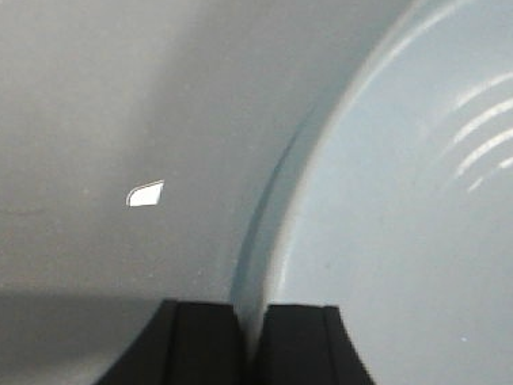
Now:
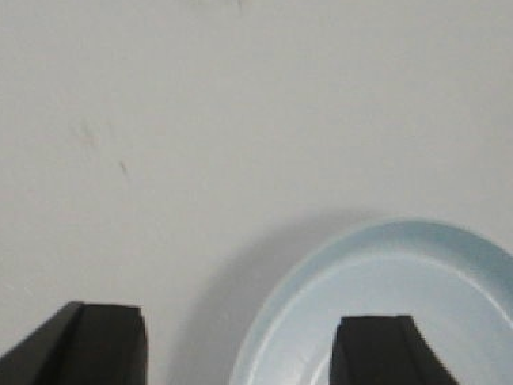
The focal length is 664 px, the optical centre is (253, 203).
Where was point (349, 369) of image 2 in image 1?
on the gripper
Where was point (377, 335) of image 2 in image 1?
on the gripper
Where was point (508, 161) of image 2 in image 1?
out of view
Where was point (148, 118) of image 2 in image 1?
out of view
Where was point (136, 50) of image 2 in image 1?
out of view
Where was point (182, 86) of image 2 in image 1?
out of view
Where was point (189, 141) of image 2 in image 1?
out of view
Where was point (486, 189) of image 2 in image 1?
out of view
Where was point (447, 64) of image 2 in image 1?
out of view
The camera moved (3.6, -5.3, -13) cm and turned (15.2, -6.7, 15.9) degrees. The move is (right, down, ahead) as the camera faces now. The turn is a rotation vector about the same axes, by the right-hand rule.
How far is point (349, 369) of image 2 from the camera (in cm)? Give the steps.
In image 1: it moves with the camera, so can't triangulate
Depth ≈ 9.9 cm
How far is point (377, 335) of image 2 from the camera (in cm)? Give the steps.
In image 1: it moves with the camera, so can't triangulate
Depth ≈ 10.8 cm
